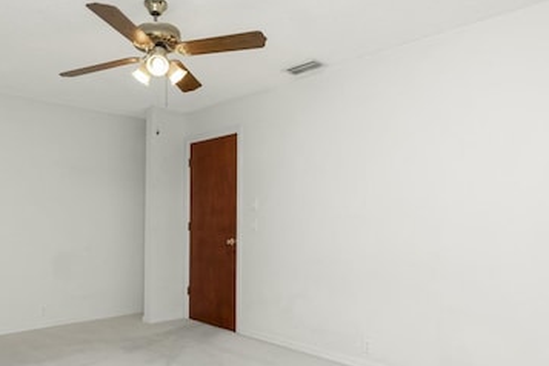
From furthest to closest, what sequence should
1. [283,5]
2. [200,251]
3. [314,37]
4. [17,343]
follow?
1. [200,251]
2. [17,343]
3. [314,37]
4. [283,5]

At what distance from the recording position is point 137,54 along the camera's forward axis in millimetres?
3700

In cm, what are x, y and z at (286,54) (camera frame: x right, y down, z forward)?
(8, -103, 369)

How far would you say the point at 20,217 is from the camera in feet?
15.2

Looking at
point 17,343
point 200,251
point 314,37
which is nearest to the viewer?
point 314,37

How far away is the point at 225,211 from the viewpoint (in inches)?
193

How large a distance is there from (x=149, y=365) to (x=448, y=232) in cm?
256

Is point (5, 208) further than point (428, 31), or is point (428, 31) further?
point (5, 208)

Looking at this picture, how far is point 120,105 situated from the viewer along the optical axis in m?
5.13

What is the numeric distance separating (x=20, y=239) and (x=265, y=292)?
8.94 feet

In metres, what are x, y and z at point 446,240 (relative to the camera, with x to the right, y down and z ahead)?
(1.22, 0.42, 3.24)

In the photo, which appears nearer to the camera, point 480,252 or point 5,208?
point 480,252

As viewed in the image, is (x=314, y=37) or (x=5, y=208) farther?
(x=5, y=208)

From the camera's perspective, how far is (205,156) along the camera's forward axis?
5.21 m

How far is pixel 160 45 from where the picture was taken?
247 centimetres

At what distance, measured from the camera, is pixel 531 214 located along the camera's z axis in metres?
2.89

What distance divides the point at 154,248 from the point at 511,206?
368 cm

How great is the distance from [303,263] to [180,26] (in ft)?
7.55

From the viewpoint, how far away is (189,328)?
4783mm

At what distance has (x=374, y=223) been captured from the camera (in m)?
3.66

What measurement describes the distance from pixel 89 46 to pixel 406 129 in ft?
8.29

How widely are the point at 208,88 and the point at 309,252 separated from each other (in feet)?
6.37

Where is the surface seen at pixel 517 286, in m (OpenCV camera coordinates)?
(1.54, 0.67, 2.90)
